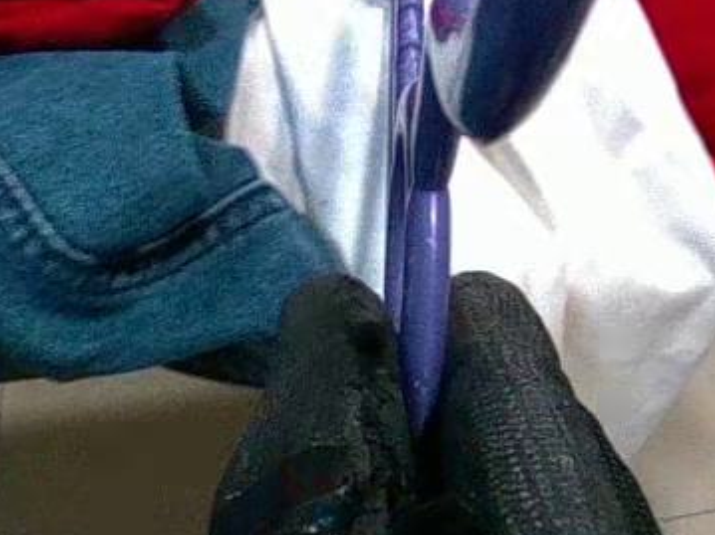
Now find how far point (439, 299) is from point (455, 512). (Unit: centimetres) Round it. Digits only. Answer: 2
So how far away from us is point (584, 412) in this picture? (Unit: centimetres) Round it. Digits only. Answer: 7
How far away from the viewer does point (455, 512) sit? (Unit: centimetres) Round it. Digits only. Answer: 6
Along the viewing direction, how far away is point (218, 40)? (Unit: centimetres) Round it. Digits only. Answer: 24
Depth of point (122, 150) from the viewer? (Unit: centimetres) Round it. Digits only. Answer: 18
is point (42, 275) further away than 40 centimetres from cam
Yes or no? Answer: no
